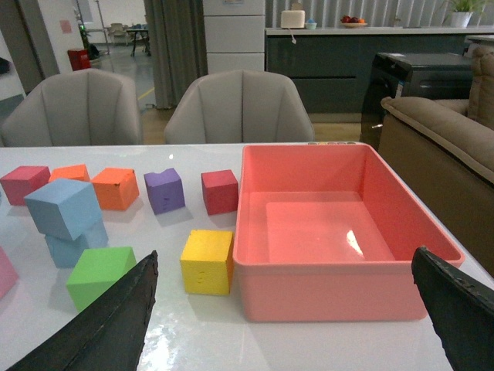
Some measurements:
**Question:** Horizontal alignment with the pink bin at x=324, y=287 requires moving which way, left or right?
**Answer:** right

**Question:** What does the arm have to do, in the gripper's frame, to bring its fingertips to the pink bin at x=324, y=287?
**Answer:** 7.7 cm right, then 19.5 cm down, then 16.5 cm forward

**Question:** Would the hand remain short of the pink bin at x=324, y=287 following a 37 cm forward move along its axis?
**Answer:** nope

